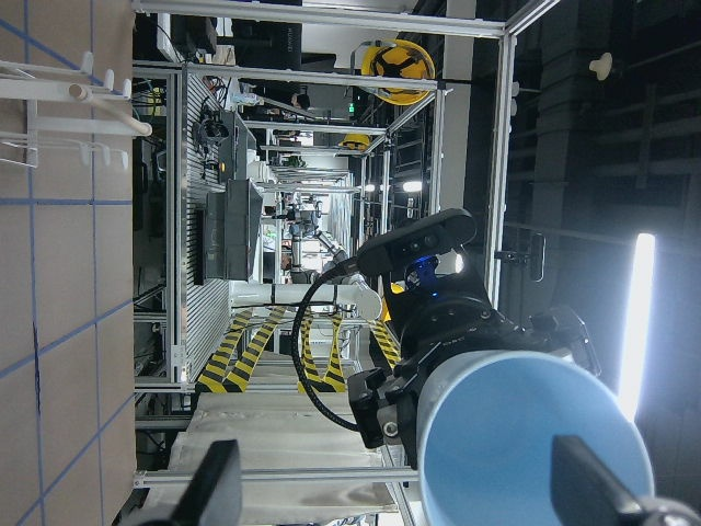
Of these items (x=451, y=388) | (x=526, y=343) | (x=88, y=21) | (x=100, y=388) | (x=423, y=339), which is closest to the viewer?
(x=451, y=388)

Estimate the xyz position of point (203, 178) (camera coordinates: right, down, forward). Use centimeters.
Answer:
(-61.4, -35.6, 207.5)

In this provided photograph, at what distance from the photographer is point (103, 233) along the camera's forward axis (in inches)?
41.84

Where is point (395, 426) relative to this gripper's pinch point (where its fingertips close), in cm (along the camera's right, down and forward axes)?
(0.9, 2.5, 9.8)

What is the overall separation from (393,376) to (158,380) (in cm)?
178.3

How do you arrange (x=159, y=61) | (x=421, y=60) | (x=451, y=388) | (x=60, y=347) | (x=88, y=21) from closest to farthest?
1. (x=451, y=388)
2. (x=60, y=347)
3. (x=88, y=21)
4. (x=159, y=61)
5. (x=421, y=60)

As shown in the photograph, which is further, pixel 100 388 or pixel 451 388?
pixel 100 388

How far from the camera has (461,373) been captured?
22.3 cm

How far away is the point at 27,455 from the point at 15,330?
0.662 feet

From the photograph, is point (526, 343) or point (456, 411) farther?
point (526, 343)

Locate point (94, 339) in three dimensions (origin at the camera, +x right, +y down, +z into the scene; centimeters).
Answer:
(-52.4, 15.0, 102.7)

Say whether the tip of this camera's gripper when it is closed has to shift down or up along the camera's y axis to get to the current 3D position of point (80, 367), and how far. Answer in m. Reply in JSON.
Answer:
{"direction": "down", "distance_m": 0.136}

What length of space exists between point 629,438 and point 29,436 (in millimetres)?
864

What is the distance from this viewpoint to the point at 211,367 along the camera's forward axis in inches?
81.69

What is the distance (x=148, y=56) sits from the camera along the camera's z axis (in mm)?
1770

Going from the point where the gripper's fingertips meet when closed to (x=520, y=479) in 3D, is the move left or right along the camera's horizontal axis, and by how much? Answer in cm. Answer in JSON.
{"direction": "right", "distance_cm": 5.9}

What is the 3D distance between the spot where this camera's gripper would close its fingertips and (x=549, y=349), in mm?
150

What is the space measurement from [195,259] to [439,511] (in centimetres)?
189.7

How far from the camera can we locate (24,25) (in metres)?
0.73

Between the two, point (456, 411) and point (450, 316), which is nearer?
point (456, 411)

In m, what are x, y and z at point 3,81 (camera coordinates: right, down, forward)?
(-0.368, -0.193, 0.531)

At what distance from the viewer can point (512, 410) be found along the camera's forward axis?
223 millimetres

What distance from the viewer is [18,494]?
0.75 metres

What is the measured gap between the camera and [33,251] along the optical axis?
2.568ft

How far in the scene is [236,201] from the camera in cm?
199.1

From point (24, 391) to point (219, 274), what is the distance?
1.25 metres

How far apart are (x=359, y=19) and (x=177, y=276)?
107.3 cm
